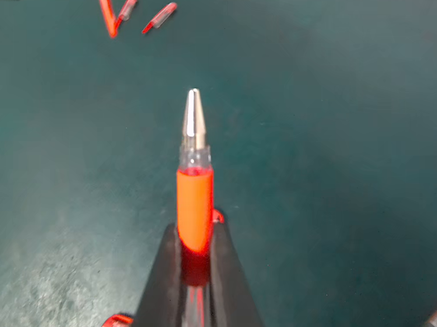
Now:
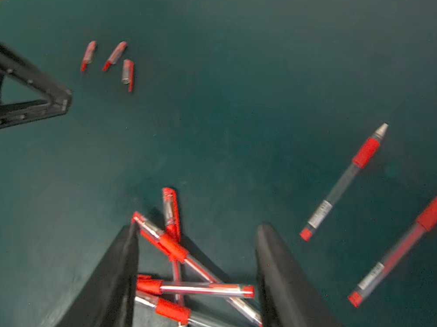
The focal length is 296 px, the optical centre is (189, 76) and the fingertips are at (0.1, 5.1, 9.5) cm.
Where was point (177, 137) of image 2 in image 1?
[230, 139]
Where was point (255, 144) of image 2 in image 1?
[342, 179]
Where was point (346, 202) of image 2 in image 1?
out of view
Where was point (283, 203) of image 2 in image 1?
[385, 279]
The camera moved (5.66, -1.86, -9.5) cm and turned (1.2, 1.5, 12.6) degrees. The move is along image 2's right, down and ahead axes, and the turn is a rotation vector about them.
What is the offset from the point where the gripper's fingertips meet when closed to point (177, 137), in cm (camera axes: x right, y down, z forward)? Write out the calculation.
Match in image 1: (230, 139)
Lens distortion: small
Corrected for the turn = (230, 139) rotated by (-1.2, -1.5, -12.6) degrees = (236, 136)
Shift in x = 236 - 177 = 59 px
Pixels from centre = 236 - 189 = 47 px
Depth = (focal length * move right - pixels from centre * move ahead) / shift = (296 * 5.66 - 47 * (-9.5)) / 59 = (1675.36 - (-446.5)) / 59 = 2121.86 / 59 = 36.0 cm
Right of the camera: about -1.5 cm
Down from the camera: about 7.0 cm
From the fingertips = (right, down, depth) - fingertips = (-1.5, 7.0, 36.0) - (0.1, 5.1, 9.5) = (-1.6, 1.9, 26.5) cm
Would the fingertips close on that exact spot? no
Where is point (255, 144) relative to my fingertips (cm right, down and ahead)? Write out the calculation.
Match in image 1: (342, 179)
Lens distortion: small
Corrected for the turn = (342, 179) rotated by (-1.2, -1.5, -12.6) degrees = (352, 150)
Shift in x = 352 - 255 = 97 px
Pixels from centre = 352 - 189 = 163 px
Depth = (focal length * move right - pixels from centre * move ahead) / shift = (296 * 5.66 - 163 * (-9.5)) / 97 = (1675.36 - (-1548.5)) / 97 = 3223.86 / 97 = 33.2 cm
Right of the camera: about 7.4 cm
Down from the camera: about 7.2 cm
From the fingertips = (right, down, depth) - fingertips = (7.4, 7.2, 33.2) - (0.1, 5.1, 9.5) = (7.3, 2.1, 23.7) cm
Would the fingertips close on that exact spot? no
